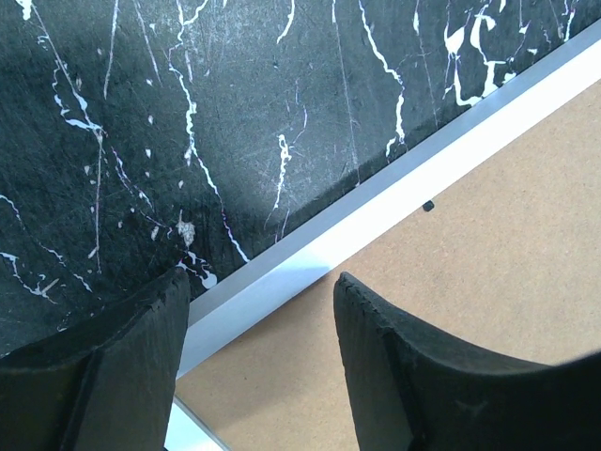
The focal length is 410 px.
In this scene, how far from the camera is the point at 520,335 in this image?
227mm

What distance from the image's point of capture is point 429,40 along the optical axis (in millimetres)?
156

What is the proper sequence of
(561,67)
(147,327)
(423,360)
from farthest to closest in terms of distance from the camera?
(561,67) → (147,327) → (423,360)

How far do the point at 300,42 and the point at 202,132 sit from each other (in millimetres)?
45

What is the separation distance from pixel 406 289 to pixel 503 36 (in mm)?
110

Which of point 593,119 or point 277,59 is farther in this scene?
point 593,119

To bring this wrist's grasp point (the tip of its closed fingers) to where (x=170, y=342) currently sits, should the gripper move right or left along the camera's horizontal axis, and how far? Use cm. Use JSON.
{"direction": "left", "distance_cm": 2.3}

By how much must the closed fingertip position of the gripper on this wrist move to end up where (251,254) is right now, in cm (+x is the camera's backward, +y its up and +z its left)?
(-0.7, 0.8, 0.4)

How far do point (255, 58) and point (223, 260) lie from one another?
0.237 feet

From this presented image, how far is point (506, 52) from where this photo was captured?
0.171 meters

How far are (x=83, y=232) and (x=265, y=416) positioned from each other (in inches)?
4.30

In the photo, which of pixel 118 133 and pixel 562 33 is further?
pixel 562 33

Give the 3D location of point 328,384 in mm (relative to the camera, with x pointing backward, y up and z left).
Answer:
(-184, -72, -12)

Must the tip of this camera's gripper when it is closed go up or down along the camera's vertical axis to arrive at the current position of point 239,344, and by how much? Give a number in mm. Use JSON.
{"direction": "down", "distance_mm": 27}

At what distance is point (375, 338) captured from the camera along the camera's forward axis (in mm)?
94

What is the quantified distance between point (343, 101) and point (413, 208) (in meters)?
0.050

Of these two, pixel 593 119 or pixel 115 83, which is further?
pixel 593 119

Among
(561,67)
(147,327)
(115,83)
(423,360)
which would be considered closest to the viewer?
(423,360)

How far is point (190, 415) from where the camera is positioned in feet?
0.514

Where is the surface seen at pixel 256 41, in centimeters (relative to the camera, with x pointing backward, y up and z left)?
(-13.1, 5.9, 1.4)

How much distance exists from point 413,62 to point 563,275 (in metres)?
0.147

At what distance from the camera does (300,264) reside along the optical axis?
154 mm

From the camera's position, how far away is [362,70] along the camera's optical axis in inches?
5.86

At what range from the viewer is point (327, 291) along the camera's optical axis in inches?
6.57

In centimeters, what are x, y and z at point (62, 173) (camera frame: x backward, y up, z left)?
(-12.0, 1.6, 7.4)

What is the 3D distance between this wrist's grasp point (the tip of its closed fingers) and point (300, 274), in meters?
0.016

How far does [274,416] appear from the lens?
177mm
